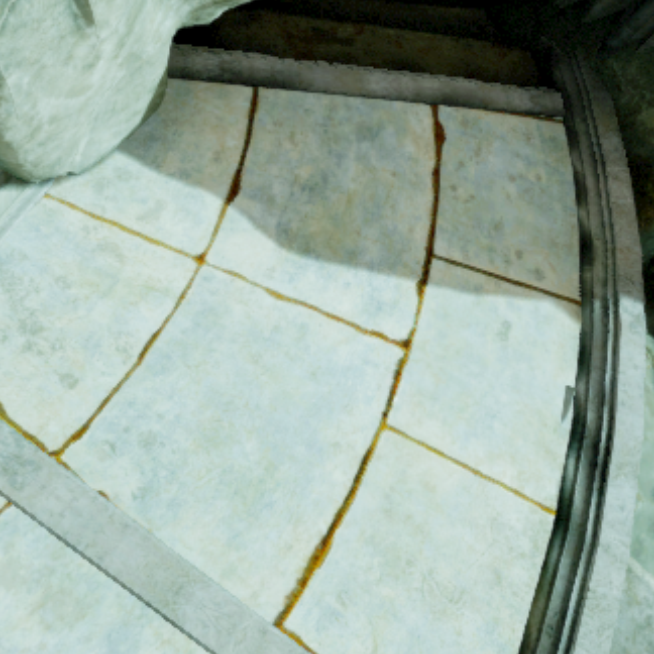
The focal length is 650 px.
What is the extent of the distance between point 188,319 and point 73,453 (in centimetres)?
89

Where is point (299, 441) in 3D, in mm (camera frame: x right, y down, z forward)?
(-134, 619, 3995)

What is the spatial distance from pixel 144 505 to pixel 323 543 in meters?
0.98

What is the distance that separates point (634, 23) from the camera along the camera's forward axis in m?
4.74

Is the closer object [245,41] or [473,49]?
[245,41]

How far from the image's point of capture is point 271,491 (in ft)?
12.8

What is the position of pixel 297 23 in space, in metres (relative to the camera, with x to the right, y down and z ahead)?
(-0.24, -2.47, 4.94)

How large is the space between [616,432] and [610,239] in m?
1.49

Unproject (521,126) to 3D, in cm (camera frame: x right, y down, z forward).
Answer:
(165, -170, 511)

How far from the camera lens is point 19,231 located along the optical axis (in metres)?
3.90

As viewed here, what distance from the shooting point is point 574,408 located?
4485mm

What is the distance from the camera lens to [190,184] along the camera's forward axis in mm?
4230

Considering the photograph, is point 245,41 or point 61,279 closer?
point 61,279

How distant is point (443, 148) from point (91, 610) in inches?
141

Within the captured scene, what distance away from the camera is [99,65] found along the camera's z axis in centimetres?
294

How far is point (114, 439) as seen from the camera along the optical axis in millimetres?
3757

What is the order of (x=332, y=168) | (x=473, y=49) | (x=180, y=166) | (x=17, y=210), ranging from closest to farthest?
(x=17, y=210)
(x=180, y=166)
(x=332, y=168)
(x=473, y=49)

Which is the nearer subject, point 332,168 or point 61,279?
point 61,279

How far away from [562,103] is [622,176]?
0.86m

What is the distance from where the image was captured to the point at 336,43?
196 inches

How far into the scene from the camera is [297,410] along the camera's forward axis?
4035 millimetres

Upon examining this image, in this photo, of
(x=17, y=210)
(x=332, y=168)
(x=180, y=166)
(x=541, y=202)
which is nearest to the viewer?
(x=17, y=210)

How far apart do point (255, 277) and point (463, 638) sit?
7.80 feet
